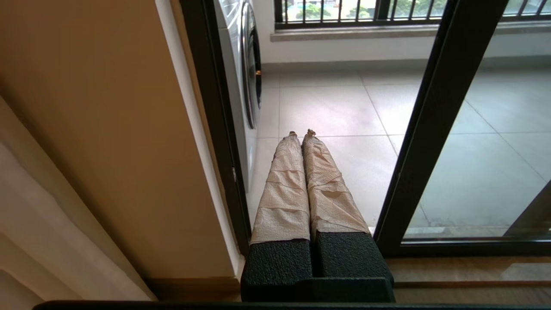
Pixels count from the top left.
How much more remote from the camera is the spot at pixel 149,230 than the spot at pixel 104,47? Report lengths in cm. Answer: about 40.5 centimetres
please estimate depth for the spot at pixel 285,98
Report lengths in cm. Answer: about 217.0 centimetres
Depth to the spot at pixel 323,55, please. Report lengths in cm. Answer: about 244.3 centimetres
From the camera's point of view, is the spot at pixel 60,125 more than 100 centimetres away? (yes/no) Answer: no
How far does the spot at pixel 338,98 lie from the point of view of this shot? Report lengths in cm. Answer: about 209.3 centimetres
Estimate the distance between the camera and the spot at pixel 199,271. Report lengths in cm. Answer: about 103.5 centimetres
